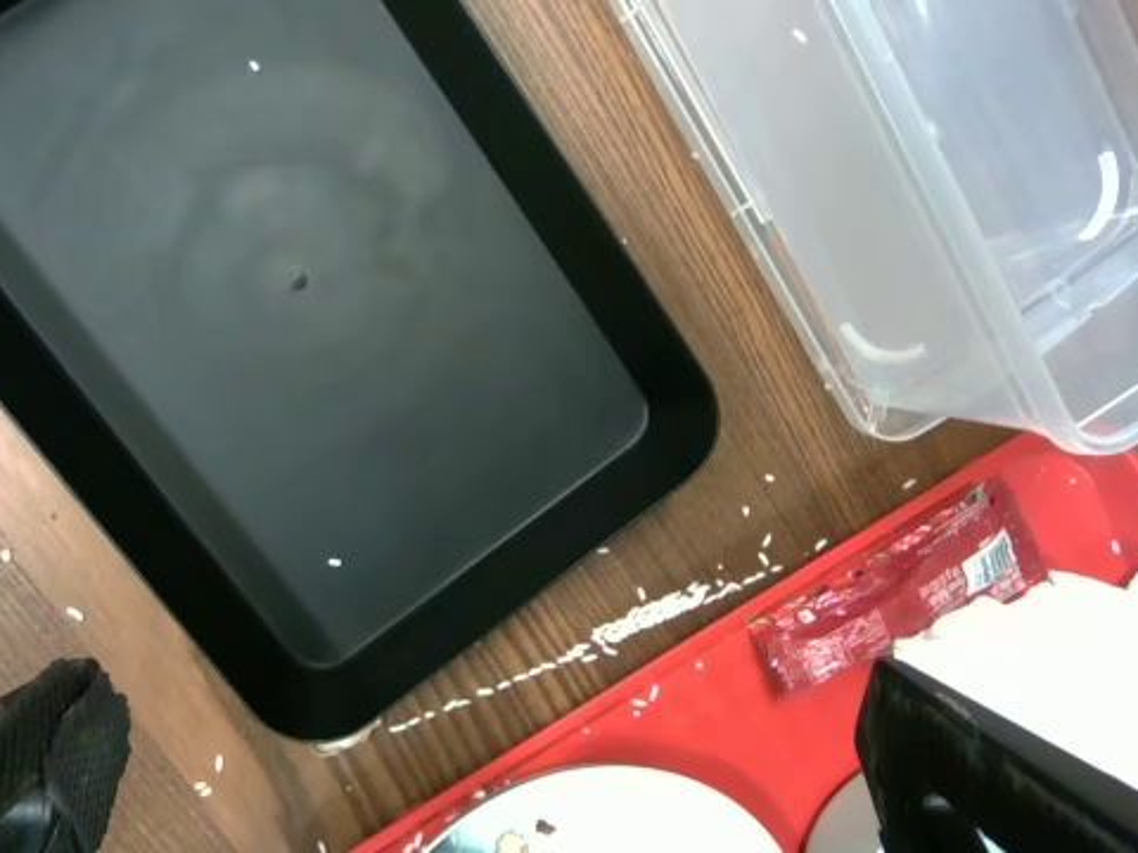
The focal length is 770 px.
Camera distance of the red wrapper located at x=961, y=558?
About 31.9 cm
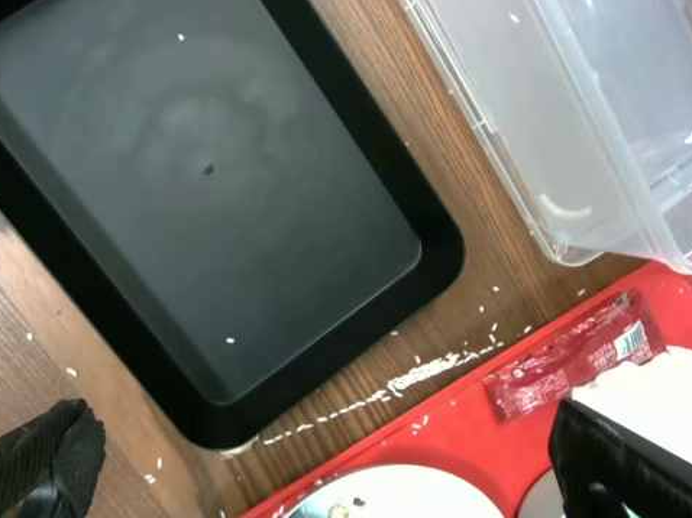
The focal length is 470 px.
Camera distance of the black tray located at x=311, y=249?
About 29.4 cm
